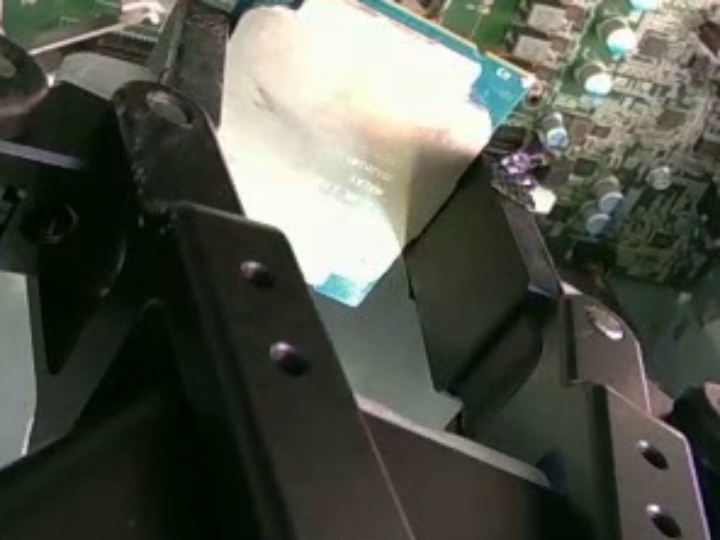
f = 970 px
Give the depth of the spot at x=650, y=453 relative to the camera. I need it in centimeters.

9.9 cm

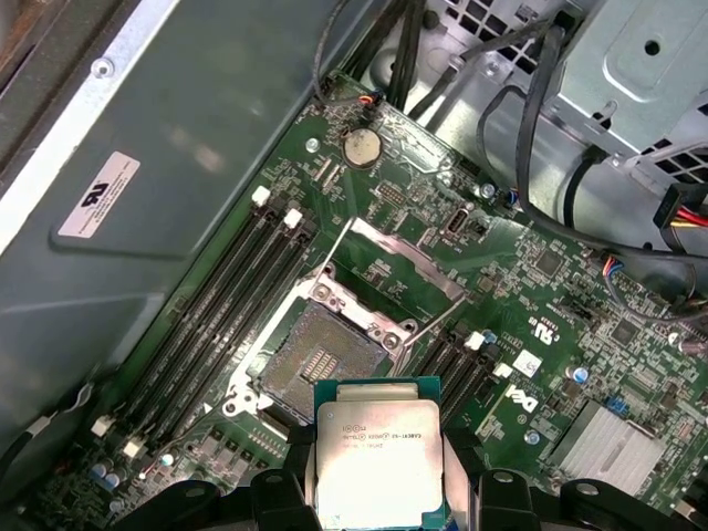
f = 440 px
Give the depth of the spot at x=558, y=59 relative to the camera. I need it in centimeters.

17.0 cm

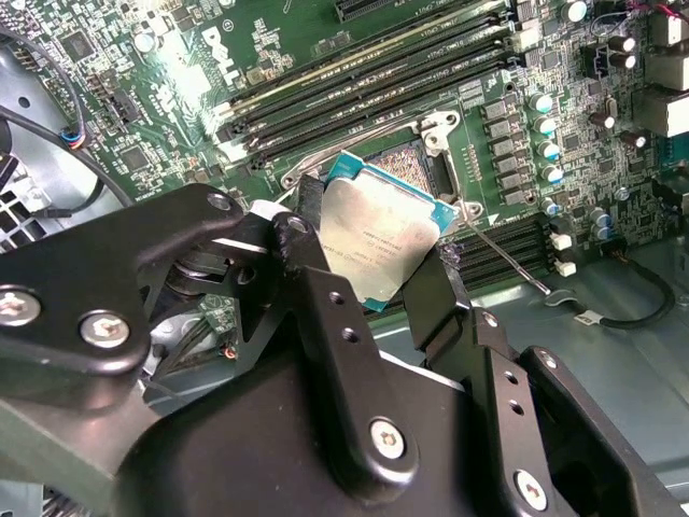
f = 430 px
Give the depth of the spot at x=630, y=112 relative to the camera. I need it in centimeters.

22.0 cm

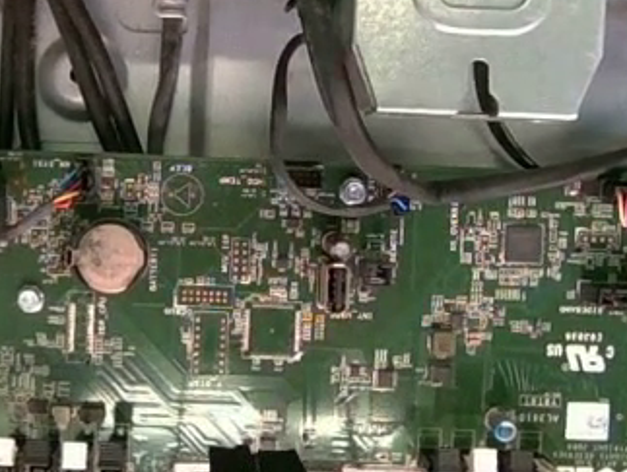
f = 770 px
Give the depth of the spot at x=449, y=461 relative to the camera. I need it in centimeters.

23.0 cm

